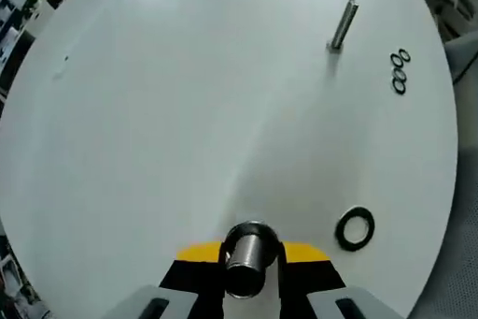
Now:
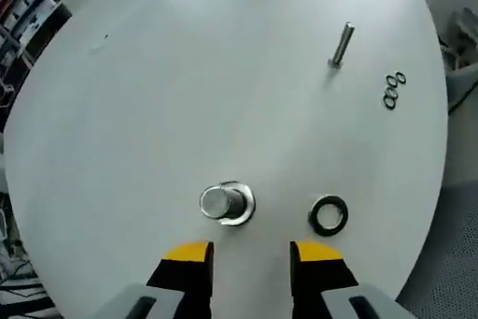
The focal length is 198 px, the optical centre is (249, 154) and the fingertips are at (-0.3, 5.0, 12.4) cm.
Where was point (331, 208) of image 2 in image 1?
[358, 221]
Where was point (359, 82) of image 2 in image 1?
[362, 66]
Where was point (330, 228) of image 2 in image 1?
[356, 242]
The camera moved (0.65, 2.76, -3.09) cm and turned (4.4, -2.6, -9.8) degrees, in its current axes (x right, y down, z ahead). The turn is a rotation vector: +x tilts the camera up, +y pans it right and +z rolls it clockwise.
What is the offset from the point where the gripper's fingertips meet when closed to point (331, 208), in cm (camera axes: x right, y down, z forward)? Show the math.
In image 1: (358, 221)
Lens distortion: too large to triangulate
Depth: about 15.7 cm
Right of the camera: about 7.1 cm
Down from the camera: about 4.7 cm
Offset = (right, down, depth) - fingertips = (7.1, 4.7, 15.7) - (-0.3, 5.0, 12.4) = (7.4, -0.3, 3.3) cm
Between the fingers? no
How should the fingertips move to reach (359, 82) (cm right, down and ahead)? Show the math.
In image 1: (362, 66)
Lens distortion: too large to triangulate
Depth: about 18.7 cm
Right of the camera: about 12.4 cm
Down from the camera: about -8.0 cm
Offset = (right, down, depth) - fingertips = (12.4, -8.0, 18.7) - (-0.3, 5.0, 12.4) = (12.7, -13.0, 6.3) cm
Between the fingers? no
